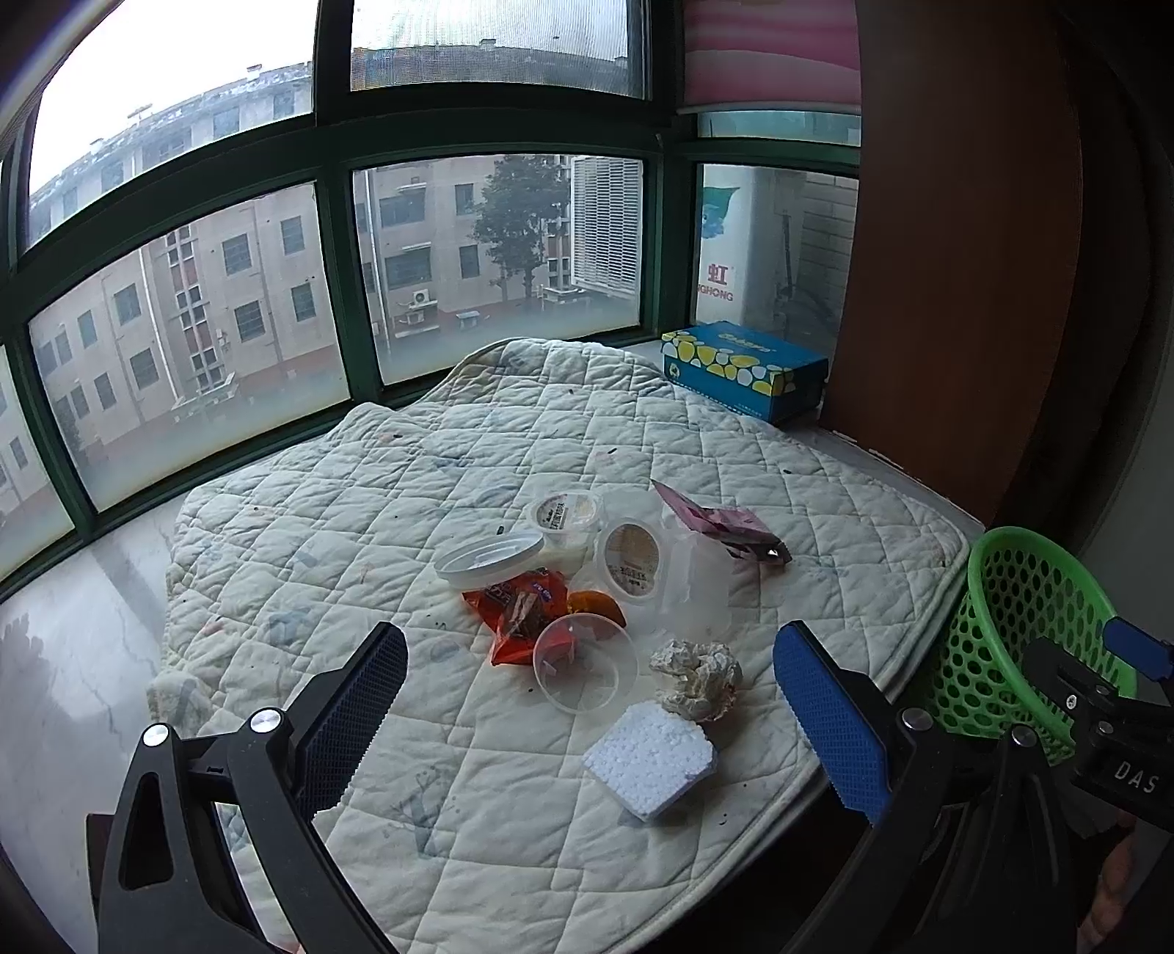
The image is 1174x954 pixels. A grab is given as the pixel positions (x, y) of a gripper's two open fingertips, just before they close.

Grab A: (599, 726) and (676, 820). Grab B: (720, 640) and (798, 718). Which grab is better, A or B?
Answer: A

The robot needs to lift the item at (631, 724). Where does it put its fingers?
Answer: [[628, 675], [750, 708]]

